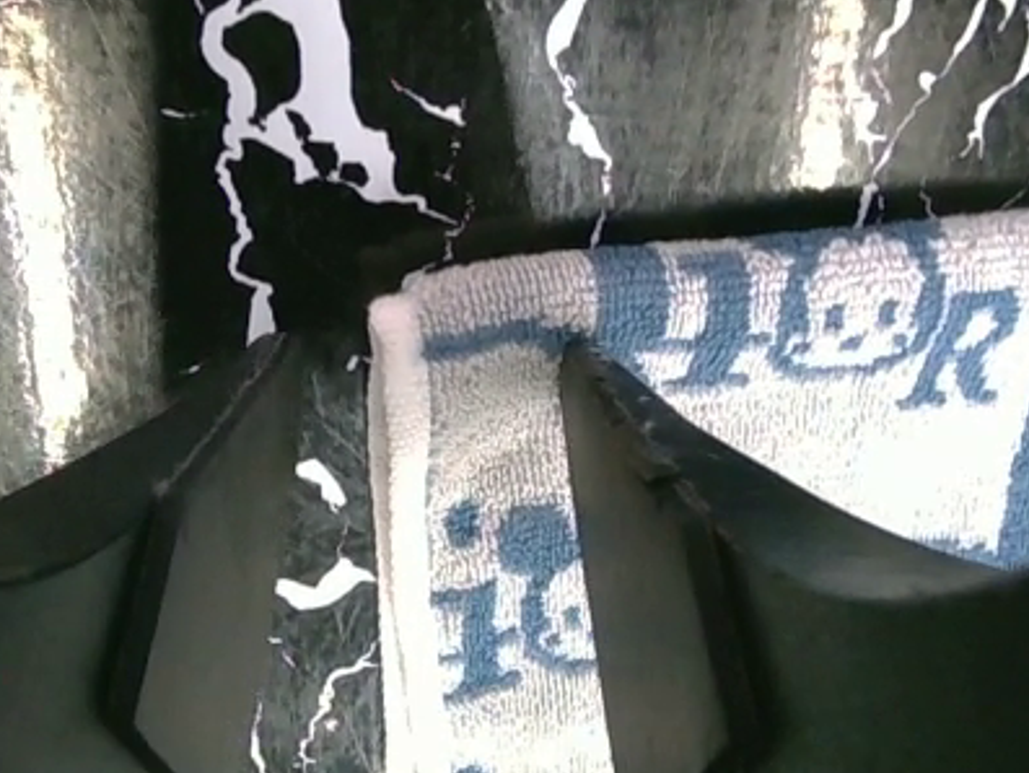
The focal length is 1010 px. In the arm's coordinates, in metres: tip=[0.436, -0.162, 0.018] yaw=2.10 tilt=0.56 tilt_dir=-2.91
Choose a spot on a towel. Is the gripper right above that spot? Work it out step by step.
Towel: pixel (1017, 385)
Going straight down, the gripper lands at: (429, 368)
Gap right in the image: about 0.095 m
Gap up in the image: about -0.007 m
Image right, in the arm's axes = (cos(yaw), sin(yaw)) = (cos(2.10), sin(2.10)) = (-0.505, 0.863)
Image up, in the arm's axes = (-sin(yaw), cos(yaw)) = (-0.863, -0.505)
Move = gap right * image right + gap up * image up = 0.095 * (-0.505, 0.863) + (-0.007) * (-0.863, -0.505) = (-0.042, 0.086) m
New position = tip + move = (0.436, -0.162) + (-0.042, 0.086) = (0.394, -0.076) m
Length of the move = sqrt((-0.042)^2 + 0.086^2) = 0.096 m
Lined up (within 0.02 m)? 0.096 >= 0.02, so no
